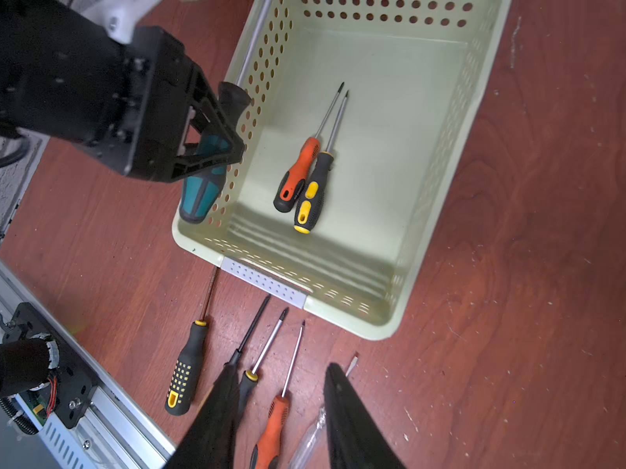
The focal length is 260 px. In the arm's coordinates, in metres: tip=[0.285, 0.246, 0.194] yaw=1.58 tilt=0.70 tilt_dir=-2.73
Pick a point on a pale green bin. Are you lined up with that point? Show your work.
Pale green bin: at (412, 59)
Spot straight below the gripper: (345, 317)
Offset right in the image ~ 0.077 m
Offset up in the image ~ 0.253 m
Image right, in the arm's axes = (cos(yaw), sin(yaw)) = (cos(1.58), sin(1.58)) = (-0.009, 1.000)
Image up, in the arm's axes = (-sin(yaw), cos(yaw)) = (-1.000, -0.009)
Move = offset right * image right + offset up * image up = 0.077 * (-0.009, 1.000) + 0.253 * (-1.000, -0.009) = (-0.254, 0.075) m
New position = tip + move = (0.285, 0.246) + (-0.254, 0.075) = (0.031, 0.321) m
Distance to move = sqrt((-0.254)**2 + 0.075**2) = 0.265 m
Lined up (within 0.02 m)? 0.265 >= 0.02, so no
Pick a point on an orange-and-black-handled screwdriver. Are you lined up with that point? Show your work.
Orange-and-black-handled screwdriver: at (292, 184)
Spot straight below the gripper: (345, 317)
Offset right in the image ~ -0.050 m
Offset up in the image ~ 0.128 m
Image right, in the arm's axes = (cos(yaw), sin(yaw)) = (cos(1.58), sin(1.58)) = (-0.009, 1.000)
Image up, in the arm's axes = (-sin(yaw), cos(yaw)) = (-1.000, -0.009)
Move = offset right * image right + offset up * image up = -0.050 * (-0.009, 1.000) + 0.128 * (-1.000, -0.009) = (-0.128, -0.051) m
New position = tip + move = (0.285, 0.246) + (-0.128, -0.051) = (0.157, 0.195) m
Distance to move = sqrt((-0.128)**2 + (-0.051)**2) = 0.138 m
Lined up (within 0.02 m)? 0.138 >= 0.02, so no
